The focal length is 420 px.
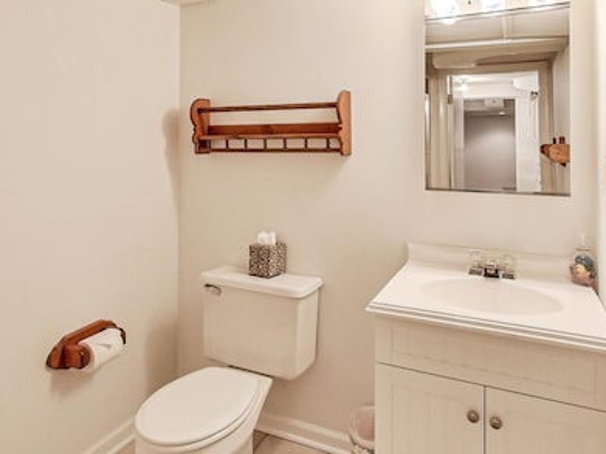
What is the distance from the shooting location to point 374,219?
1.82 m

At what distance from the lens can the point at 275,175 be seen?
2.03 m

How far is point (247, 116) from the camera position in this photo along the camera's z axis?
6.87 feet

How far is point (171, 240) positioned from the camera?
7.53 ft

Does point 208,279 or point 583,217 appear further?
point 208,279

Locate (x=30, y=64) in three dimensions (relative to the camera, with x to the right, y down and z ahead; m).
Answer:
(-0.99, -0.60, 1.61)

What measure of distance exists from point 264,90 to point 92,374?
148cm

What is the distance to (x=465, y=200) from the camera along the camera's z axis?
164 cm

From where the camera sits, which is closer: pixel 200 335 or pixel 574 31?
pixel 574 31

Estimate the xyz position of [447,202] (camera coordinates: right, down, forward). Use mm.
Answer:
(594, -104, 1670)

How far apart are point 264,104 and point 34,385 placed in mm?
1475

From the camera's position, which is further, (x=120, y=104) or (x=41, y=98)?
(x=120, y=104)

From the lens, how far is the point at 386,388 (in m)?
1.35

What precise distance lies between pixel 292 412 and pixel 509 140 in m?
1.59

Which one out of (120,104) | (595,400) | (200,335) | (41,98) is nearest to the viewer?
(595,400)

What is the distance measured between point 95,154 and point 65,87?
0.28 meters

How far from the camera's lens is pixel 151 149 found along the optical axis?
2.13 meters

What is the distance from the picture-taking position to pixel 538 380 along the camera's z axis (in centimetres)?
113

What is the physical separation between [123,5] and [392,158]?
4.57 feet

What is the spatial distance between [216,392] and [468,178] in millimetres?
1283

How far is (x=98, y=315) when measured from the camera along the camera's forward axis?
6.36ft

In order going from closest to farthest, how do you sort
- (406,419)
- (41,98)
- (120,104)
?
(406,419) → (41,98) → (120,104)

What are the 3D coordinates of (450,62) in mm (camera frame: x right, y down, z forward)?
(596, -663, 1610)
